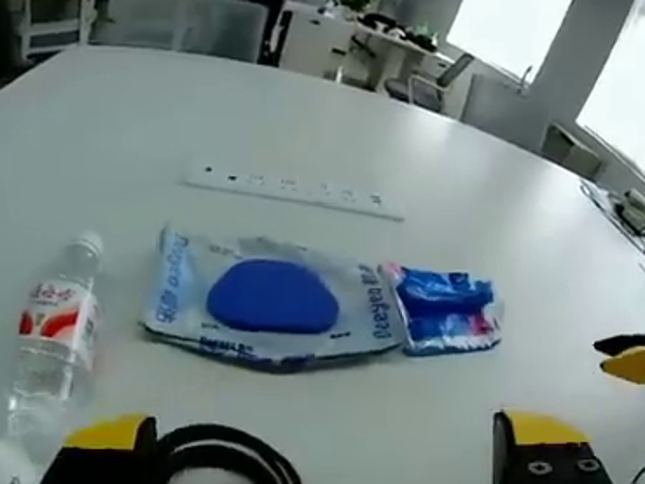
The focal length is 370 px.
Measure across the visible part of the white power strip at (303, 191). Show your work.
Real span ≈ 26.9 cm
Edges: (190, 172), (392, 207)
Apparent span = √((392 - 190)² + (207 - 172)²) = 205 px
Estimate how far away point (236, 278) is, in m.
0.305
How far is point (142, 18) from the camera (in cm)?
76.0
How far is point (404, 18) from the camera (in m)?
4.635
